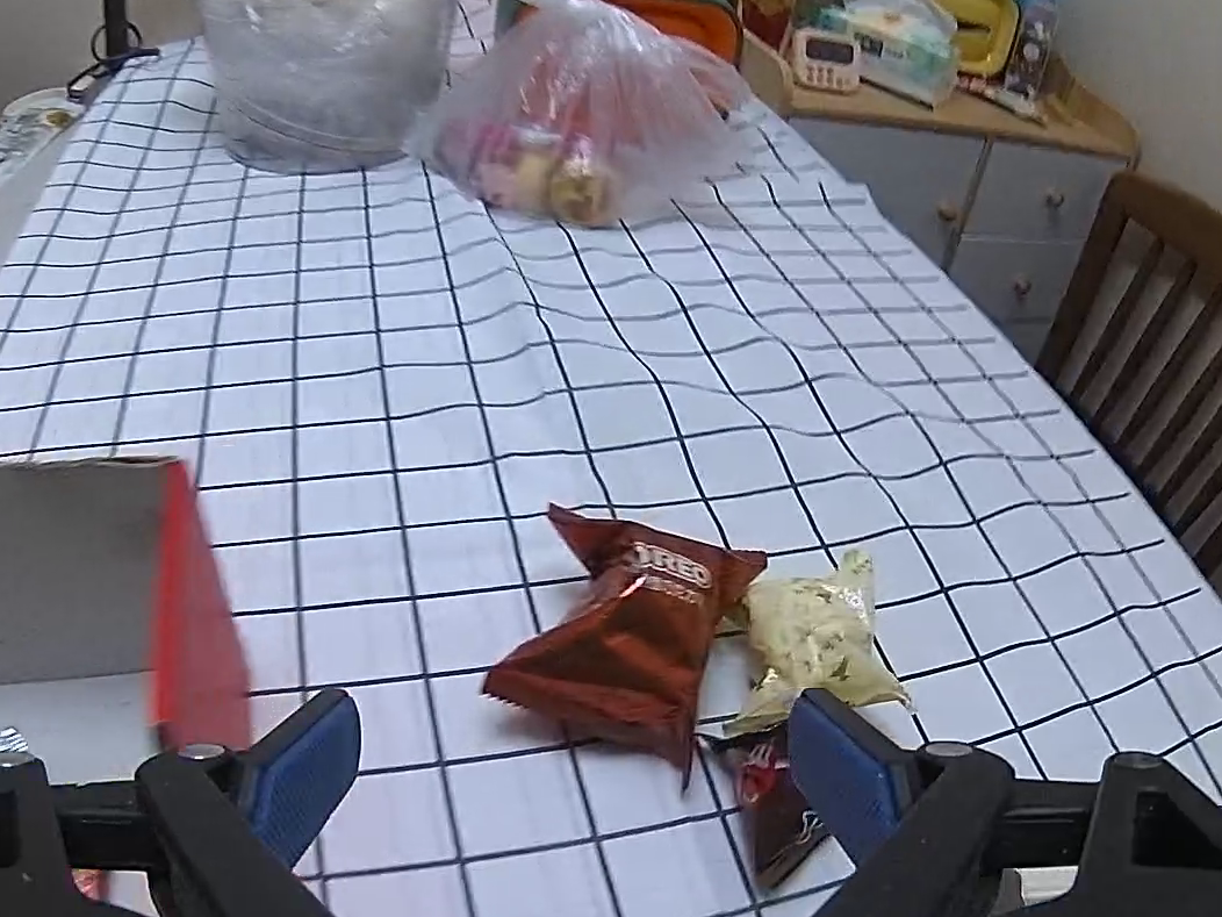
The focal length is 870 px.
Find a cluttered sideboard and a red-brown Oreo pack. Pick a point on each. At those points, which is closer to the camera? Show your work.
Cluttered sideboard: at (994, 190), depth ≈ 91.8 cm
Red-brown Oreo pack: at (620, 667), depth ≈ 28.9 cm
Compare the depths: 28.9 < 91.8
Answer: red-brown Oreo pack
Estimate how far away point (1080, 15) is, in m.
0.96
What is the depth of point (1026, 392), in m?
0.51
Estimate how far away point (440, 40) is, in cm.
60.1
